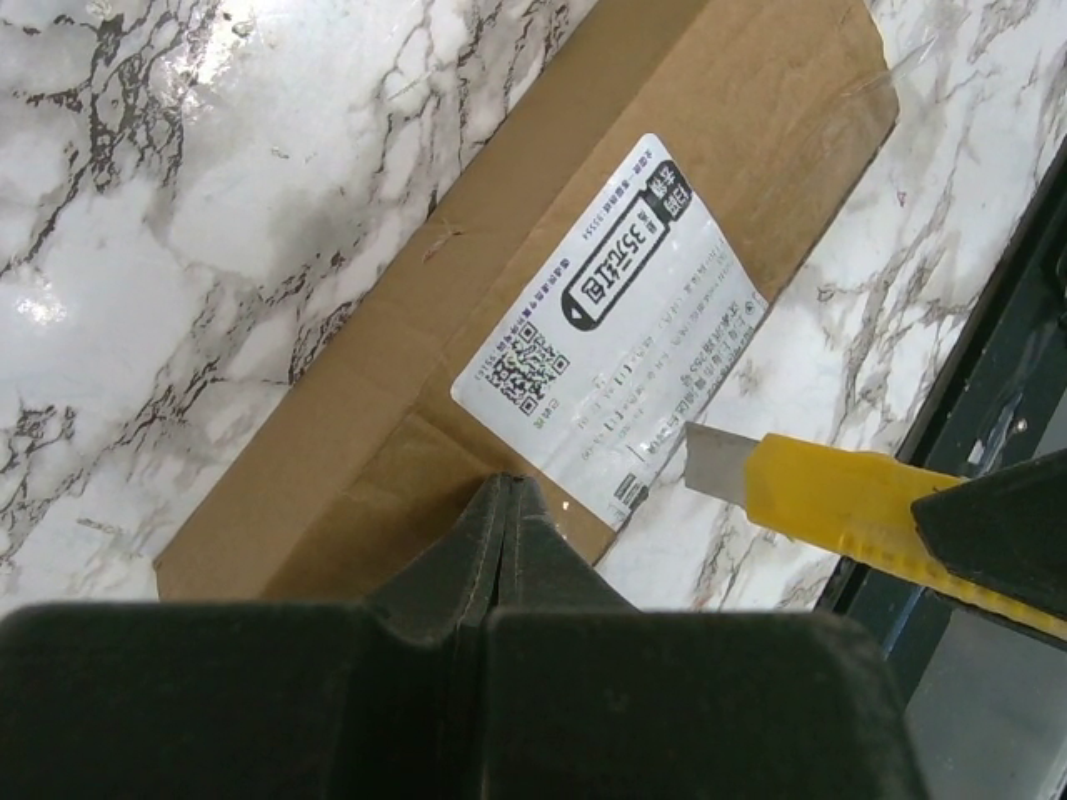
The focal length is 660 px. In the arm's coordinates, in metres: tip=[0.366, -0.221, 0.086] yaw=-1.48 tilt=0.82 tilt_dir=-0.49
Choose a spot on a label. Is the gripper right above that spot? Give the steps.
Label: at (616, 334)
Spot straight below the gripper: (405, 426)
Offset right in the picture ~ 0.028 m
Offset up in the picture ~ 0.034 m
Picture right, in the arm's axes = (cos(yaw), sin(yaw)) = (cos(-1.48), sin(-1.48)) = (0.091, -0.996)
Picture up, in the arm's axes = (-sin(yaw), cos(yaw)) = (0.996, 0.091)
Move = offset right * picture right + offset up * picture up = 0.028 * (0.091, -0.996) + 0.034 * (0.996, 0.091) = (0.036, -0.025) m
Goal = tip + move = (0.366, -0.221) + (0.036, -0.025) = (0.402, -0.246) m
Length of the move = sqrt(0.036**2 + (-0.025)**2) = 0.044 m
Lined up (within 0.02 m)? 0.044 >= 0.02, so no
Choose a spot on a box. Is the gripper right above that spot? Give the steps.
Box: at (551, 249)
Spot straight below the gripper: (405, 426)
Offset right in the picture ~ 0.010 m
Offset up in the picture ~ 0.053 m
Picture right, in the arm's axes = (cos(yaw), sin(yaw)) = (cos(-1.48), sin(-1.48)) = (0.091, -0.996)
Picture up, in the arm's axes = (-sin(yaw), cos(yaw)) = (0.996, 0.091)
Move = offset right * picture right + offset up * picture up = 0.010 * (0.091, -0.996) + 0.053 * (0.996, 0.091) = (0.054, -0.005) m
Goal = tip + move = (0.366, -0.221) + (0.054, -0.005) = (0.420, -0.226) m
Length of the move = sqrt(0.054**2 + (-0.005)**2) = 0.054 m
Lined up (within 0.02 m)? 0.054 >= 0.02, so no
